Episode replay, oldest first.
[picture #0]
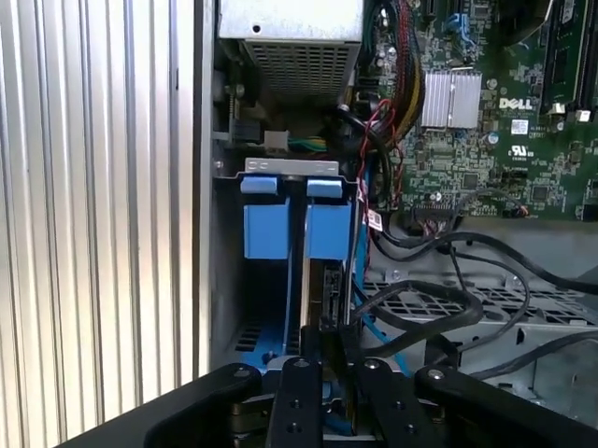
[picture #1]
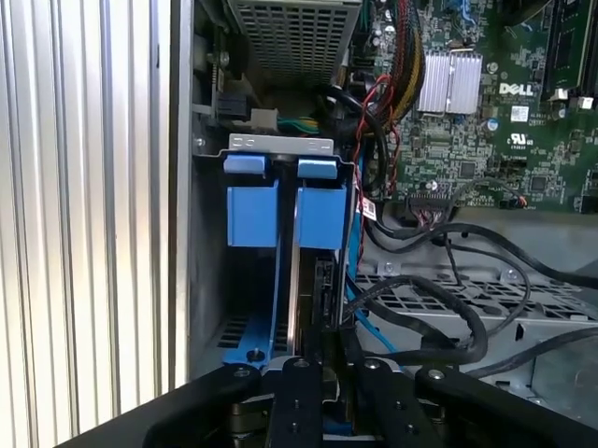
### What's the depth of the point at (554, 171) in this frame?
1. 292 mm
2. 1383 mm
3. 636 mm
1

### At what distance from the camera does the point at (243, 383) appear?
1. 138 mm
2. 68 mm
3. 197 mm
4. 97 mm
4

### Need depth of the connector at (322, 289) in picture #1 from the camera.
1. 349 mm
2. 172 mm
2

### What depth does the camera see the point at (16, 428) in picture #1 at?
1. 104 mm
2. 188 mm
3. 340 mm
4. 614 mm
3

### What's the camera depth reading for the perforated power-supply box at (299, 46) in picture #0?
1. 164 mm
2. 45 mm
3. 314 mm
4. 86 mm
1

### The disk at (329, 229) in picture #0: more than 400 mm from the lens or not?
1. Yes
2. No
2

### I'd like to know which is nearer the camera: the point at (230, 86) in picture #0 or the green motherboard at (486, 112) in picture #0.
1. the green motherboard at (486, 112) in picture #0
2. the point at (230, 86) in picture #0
2

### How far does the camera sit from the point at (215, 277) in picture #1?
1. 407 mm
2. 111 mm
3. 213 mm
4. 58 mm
3

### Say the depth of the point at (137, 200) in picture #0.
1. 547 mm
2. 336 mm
2

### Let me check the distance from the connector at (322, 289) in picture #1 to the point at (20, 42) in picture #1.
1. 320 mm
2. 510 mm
1

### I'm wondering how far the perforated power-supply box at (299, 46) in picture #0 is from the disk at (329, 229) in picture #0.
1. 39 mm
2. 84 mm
2

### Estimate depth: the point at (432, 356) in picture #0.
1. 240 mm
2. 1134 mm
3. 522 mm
1

